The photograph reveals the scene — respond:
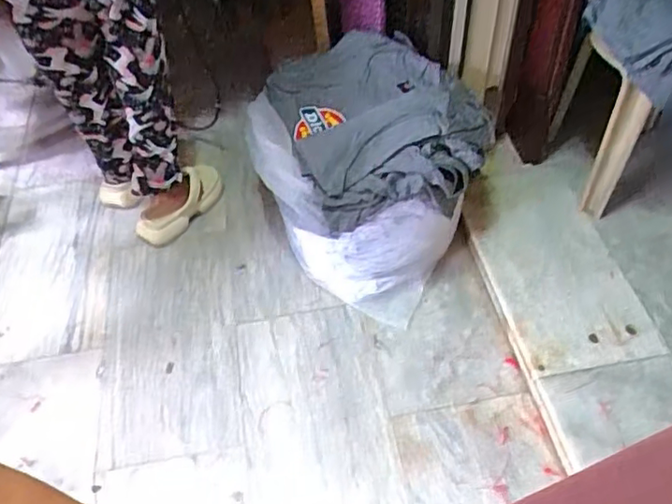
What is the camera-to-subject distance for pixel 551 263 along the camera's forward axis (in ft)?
5.000

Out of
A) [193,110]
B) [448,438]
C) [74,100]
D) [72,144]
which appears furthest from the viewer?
[193,110]

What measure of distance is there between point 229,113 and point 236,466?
1127mm

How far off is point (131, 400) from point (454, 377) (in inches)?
28.27

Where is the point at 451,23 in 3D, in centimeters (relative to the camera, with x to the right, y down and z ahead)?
(27.7, -54.6, 148.0)

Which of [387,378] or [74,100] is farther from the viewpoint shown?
[74,100]

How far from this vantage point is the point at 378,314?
144.1 centimetres

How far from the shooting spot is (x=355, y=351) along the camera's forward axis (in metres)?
1.393

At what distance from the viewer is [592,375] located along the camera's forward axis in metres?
1.289

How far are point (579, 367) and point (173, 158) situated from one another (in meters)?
1.050

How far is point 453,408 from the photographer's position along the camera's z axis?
4.246 ft

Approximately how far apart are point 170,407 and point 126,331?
235 millimetres

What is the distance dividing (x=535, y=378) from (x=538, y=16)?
871mm

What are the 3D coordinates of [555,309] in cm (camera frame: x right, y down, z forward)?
(50.1, 13.2, 141.1)

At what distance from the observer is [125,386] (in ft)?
4.590

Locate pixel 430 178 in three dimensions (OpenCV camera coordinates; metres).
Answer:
(0.191, -0.149, 1.252)

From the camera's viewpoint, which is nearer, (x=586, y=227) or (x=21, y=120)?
(x=586, y=227)

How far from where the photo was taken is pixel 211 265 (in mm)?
1579

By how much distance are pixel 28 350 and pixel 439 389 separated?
3.106ft

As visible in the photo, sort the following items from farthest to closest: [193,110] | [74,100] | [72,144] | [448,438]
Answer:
[193,110]
[72,144]
[74,100]
[448,438]

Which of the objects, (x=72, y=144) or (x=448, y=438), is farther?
(x=72, y=144)

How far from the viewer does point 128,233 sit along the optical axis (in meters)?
1.669

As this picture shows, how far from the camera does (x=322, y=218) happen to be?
1323mm
